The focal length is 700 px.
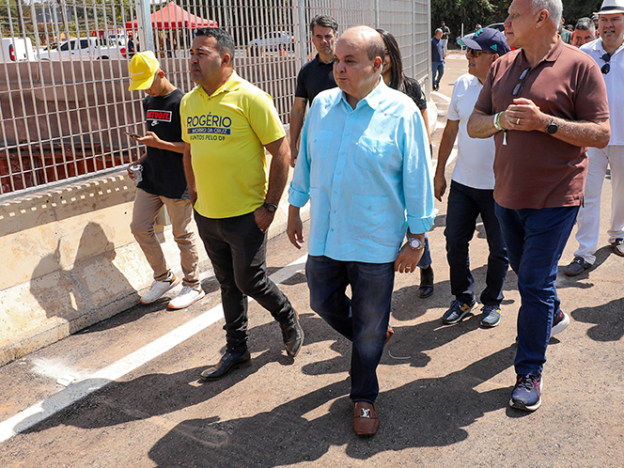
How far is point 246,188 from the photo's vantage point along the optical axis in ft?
13.0

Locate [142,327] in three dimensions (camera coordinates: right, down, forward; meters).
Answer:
(-1.17, 0.64, 4.91)

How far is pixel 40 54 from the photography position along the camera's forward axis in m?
4.71

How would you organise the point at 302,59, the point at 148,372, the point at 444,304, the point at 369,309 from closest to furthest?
the point at 369,309
the point at 148,372
the point at 444,304
the point at 302,59

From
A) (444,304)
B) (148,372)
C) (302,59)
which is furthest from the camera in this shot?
(302,59)

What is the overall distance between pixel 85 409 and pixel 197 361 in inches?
29.8

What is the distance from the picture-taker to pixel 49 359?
4.45 meters

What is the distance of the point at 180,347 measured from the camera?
4.57 meters

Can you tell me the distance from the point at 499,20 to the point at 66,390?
159 feet

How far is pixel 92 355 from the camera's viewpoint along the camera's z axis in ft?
14.7

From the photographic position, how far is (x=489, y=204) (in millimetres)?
4591

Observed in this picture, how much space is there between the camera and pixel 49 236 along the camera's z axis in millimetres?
4846

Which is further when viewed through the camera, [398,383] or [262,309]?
[262,309]

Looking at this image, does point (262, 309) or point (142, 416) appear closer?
point (142, 416)

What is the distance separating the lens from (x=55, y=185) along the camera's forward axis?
4.95 metres

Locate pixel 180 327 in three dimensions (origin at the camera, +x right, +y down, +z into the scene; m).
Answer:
(-0.90, 0.64, 4.88)

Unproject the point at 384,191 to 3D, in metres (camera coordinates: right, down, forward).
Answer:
(0.35, -0.20, 3.32)

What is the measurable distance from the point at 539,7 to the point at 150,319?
10.8ft

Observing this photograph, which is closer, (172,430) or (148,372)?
(172,430)

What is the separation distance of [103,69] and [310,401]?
289cm

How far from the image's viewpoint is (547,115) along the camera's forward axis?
11.2 ft

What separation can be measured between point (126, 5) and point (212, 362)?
2.78 m

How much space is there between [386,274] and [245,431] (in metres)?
1.06
